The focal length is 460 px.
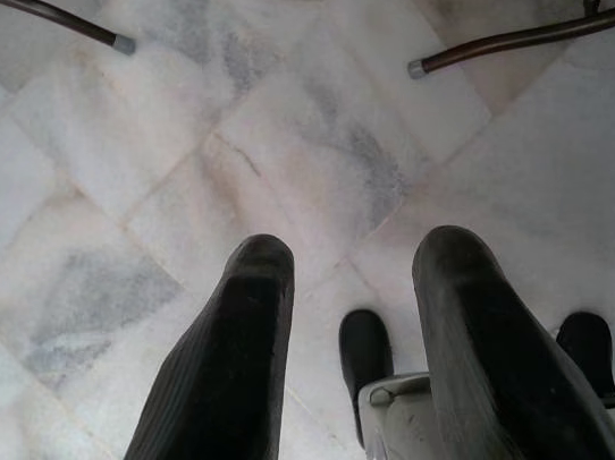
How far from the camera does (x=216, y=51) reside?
2.288ft

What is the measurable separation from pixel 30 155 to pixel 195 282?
326 mm

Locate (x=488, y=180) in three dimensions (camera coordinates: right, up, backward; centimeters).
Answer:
(26.1, 7.0, -65.0)

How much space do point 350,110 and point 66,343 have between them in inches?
21.27

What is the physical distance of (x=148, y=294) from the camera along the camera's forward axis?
26.76 inches

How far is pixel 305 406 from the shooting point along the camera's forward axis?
0.651m

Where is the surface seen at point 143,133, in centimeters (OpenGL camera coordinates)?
(-24.5, 14.5, -69.8)

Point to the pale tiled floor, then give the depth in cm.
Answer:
[296,121], 67.9 cm

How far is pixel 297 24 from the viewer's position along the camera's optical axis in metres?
0.689

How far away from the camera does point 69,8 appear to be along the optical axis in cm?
72.3

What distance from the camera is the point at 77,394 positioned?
681mm

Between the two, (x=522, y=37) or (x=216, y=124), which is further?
(x=216, y=124)

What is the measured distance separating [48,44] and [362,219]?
1.831 feet

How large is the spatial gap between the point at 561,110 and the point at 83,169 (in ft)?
2.335

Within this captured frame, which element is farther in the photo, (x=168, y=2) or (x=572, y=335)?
(x=168, y=2)

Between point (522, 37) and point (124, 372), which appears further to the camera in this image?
point (124, 372)

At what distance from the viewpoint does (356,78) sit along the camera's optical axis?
676 mm

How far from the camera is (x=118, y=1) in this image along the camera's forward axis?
0.717 metres
